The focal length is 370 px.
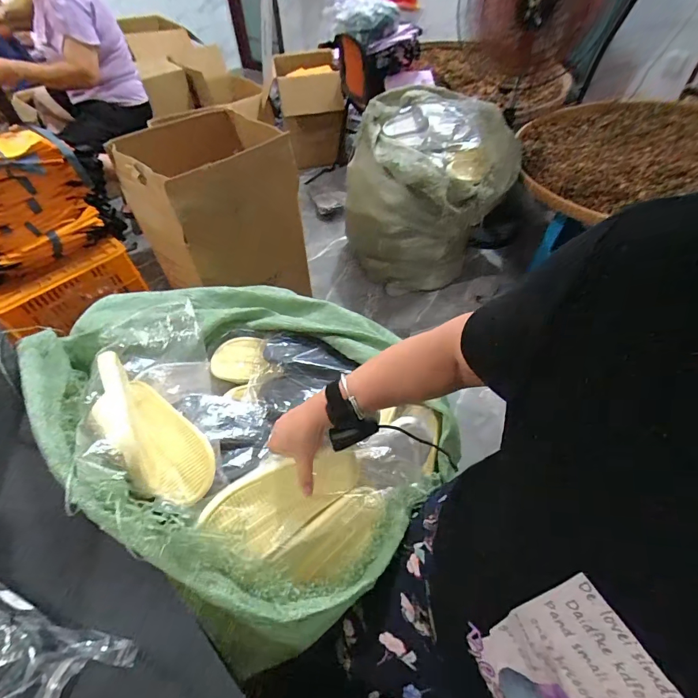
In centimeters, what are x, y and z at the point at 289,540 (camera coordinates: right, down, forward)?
(-8.2, 26.4, 51.6)

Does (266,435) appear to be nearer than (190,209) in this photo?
Yes

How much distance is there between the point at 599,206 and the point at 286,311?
3.924ft

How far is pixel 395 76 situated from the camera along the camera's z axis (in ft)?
6.26

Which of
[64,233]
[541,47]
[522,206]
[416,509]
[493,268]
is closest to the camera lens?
[416,509]

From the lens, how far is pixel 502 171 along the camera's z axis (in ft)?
4.39

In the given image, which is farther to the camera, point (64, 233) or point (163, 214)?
point (64, 233)

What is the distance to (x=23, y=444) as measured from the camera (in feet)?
1.60

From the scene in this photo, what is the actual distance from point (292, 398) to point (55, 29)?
5.584ft

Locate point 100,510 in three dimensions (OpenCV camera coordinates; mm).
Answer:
(-256, 167, 386)

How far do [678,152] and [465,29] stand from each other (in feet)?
4.23

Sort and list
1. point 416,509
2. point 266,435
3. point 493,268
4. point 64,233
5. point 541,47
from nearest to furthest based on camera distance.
point 416,509
point 266,435
point 64,233
point 541,47
point 493,268

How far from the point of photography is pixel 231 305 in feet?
2.89

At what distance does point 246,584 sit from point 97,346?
0.50 meters

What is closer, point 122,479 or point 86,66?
point 122,479

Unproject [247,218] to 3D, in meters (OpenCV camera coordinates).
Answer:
(-0.342, -0.439, 1.259)

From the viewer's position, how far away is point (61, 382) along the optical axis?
559 millimetres

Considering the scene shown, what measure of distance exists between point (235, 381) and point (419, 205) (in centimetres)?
101.2

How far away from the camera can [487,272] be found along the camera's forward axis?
2008mm

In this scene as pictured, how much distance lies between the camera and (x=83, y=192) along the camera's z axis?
1.29 metres

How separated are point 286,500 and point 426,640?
9.29 inches

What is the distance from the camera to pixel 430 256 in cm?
163.5

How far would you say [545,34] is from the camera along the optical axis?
52.80 inches
